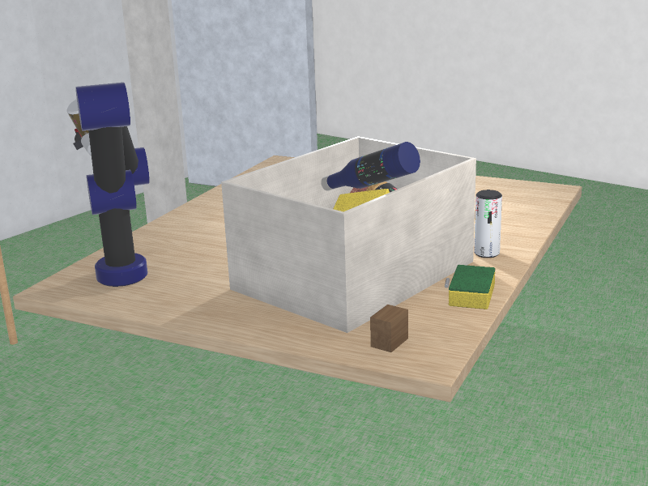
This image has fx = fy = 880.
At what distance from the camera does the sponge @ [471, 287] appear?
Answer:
Roughly 1.59 m
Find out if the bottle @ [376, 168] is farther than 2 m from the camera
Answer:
No
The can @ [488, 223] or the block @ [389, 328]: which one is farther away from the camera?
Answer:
The can
